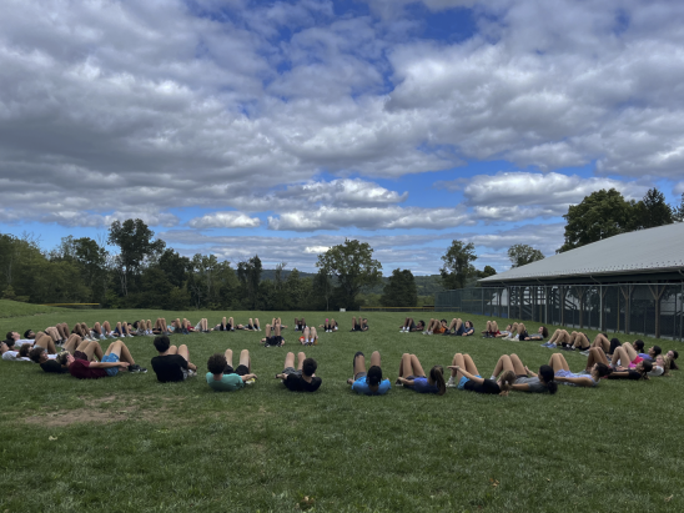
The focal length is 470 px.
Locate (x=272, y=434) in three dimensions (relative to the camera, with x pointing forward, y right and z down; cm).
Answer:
(642, -94, 243)

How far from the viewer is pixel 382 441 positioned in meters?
6.27

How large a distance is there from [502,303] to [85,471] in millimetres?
41661

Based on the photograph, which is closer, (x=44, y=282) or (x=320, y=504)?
(x=320, y=504)

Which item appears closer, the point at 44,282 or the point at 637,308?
the point at 637,308

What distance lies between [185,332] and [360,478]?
785 inches

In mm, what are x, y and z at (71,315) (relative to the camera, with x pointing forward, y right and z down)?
(40846, -23251, 5068)

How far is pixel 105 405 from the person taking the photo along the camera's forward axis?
809cm

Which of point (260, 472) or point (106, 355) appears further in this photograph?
point (106, 355)

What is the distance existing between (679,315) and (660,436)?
17828 mm

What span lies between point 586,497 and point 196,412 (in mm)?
5661

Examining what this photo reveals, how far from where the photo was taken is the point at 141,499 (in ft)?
14.7

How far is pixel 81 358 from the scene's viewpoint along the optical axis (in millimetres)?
10578

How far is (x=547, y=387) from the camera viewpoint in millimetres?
9281

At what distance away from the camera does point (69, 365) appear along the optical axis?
10731mm

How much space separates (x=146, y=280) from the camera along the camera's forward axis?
263 feet

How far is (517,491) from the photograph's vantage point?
477 centimetres

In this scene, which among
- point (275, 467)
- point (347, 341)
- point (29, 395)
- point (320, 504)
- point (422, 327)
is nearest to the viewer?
point (320, 504)

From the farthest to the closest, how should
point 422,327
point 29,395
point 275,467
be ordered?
1. point 422,327
2. point 29,395
3. point 275,467

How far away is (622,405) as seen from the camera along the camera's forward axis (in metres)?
8.43

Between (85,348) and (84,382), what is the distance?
1.44m

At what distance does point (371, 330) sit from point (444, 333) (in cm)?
453

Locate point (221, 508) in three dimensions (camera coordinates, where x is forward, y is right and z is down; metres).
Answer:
(4.37, -1.11, 2.33)
